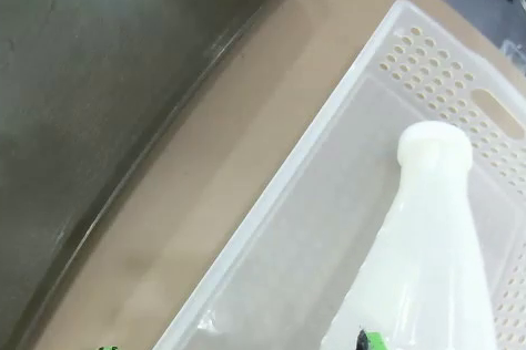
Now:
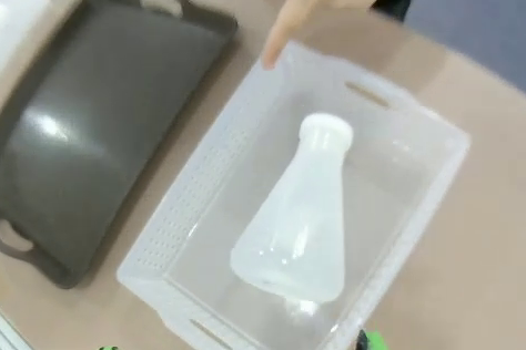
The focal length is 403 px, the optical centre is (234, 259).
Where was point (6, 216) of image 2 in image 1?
out of view
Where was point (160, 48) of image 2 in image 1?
out of view
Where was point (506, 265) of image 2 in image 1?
out of view
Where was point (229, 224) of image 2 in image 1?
[283, 281]
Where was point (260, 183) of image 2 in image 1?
[332, 215]
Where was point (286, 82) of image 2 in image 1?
[370, 66]
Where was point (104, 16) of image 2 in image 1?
out of view
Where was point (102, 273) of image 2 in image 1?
out of view
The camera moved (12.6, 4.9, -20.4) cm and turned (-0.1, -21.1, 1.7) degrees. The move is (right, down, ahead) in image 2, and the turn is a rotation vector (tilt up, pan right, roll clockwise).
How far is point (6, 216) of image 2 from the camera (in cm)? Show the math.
In image 1: out of view, so can't triangulate
Depth ≈ 50.4 cm
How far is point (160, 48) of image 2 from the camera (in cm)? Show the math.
In image 1: out of view, so can't triangulate
Depth ≈ 47.0 cm
